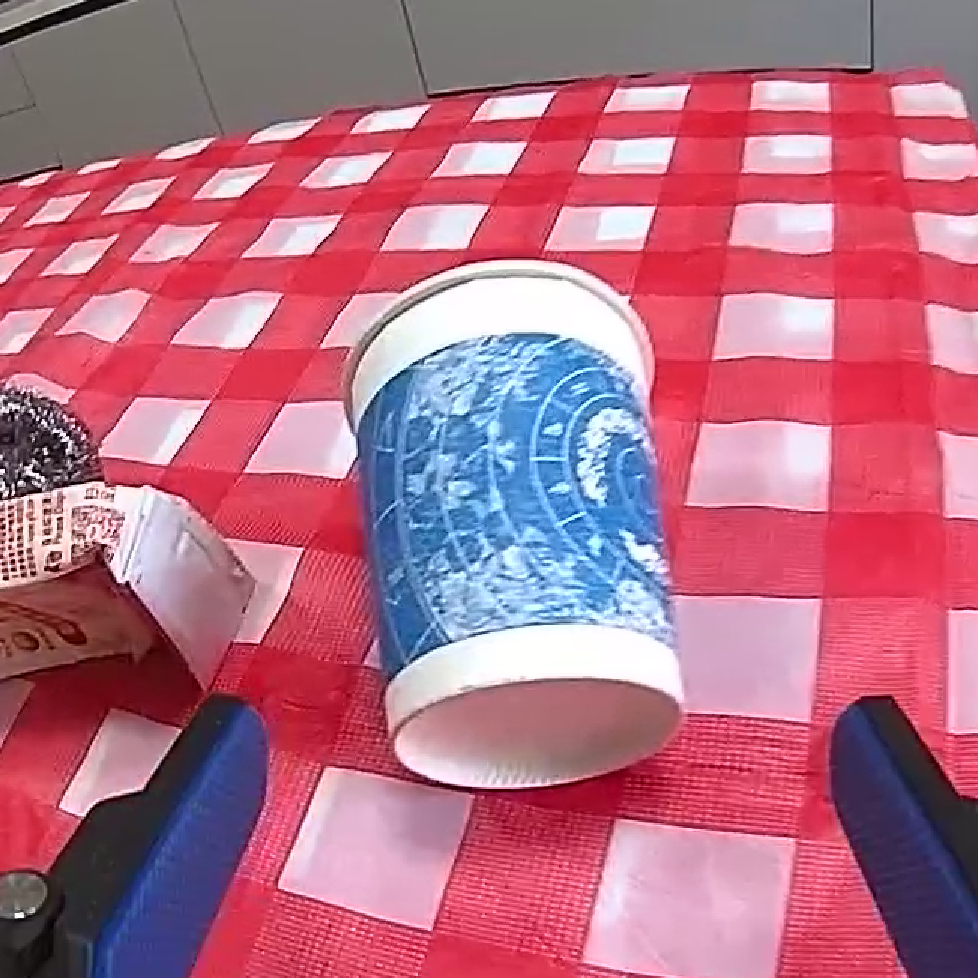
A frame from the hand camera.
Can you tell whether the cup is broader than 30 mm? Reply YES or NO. YES.
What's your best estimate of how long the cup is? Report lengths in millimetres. 105 mm.
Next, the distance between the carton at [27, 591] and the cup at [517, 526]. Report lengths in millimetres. 115 mm.
